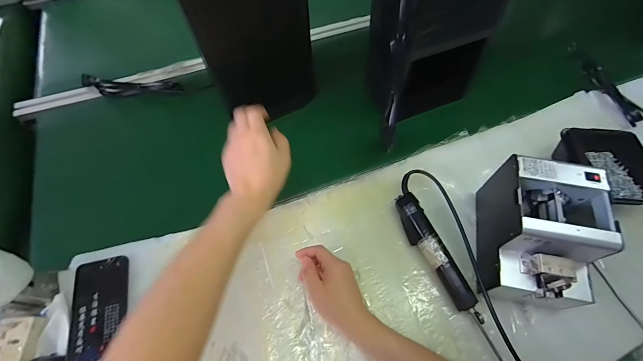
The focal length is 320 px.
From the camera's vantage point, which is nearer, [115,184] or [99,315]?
[99,315]

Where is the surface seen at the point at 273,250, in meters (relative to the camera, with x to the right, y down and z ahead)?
(-0.079, 0.117, 0.532)

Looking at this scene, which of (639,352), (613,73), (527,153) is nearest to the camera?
(639,352)

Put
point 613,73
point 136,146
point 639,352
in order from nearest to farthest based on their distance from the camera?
point 639,352 < point 136,146 < point 613,73

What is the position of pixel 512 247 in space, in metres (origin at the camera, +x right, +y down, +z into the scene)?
(0.270, 0.095, 0.435)

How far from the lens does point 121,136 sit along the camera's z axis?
0.700 meters

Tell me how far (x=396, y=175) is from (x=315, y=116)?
0.948 ft

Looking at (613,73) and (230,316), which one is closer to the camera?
(230,316)

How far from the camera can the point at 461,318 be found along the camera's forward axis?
47.1 cm

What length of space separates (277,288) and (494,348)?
13.04 inches

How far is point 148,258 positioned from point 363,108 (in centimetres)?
52.0

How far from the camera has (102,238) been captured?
0.655 meters

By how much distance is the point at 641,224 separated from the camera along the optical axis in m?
0.546

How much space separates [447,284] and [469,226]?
0.122 meters

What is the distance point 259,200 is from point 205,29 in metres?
0.282

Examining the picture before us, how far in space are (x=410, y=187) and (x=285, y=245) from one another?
267mm

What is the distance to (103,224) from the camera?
2.172 feet

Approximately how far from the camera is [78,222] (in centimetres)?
63.2

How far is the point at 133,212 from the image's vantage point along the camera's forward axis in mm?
705

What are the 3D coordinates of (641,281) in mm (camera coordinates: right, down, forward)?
(601, 190, 568)

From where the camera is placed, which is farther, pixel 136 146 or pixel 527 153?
pixel 136 146

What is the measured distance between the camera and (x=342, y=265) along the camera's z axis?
45.9 centimetres

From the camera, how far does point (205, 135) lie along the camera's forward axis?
757 millimetres
